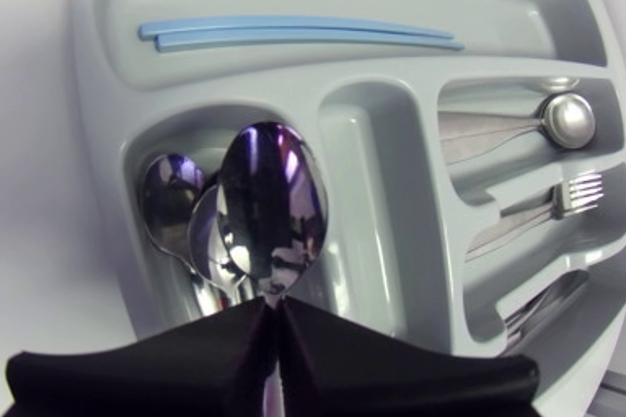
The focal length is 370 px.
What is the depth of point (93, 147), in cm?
10.6
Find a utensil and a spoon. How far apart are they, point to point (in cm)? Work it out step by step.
Utensil: at (473, 132), depth ≈ 19.1 cm
Spoon: at (273, 193), depth ≈ 10.3 cm
Gap in the image plane ≈ 12.1 cm
Depth gap = 19.1 - 10.3 = 8.8 cm
Straight-line distance = √(gap in the image plane² + depth gap²) = √(12.1² + 8.8²) = 15.0 cm
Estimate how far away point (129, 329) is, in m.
0.139
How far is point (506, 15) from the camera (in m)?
0.217
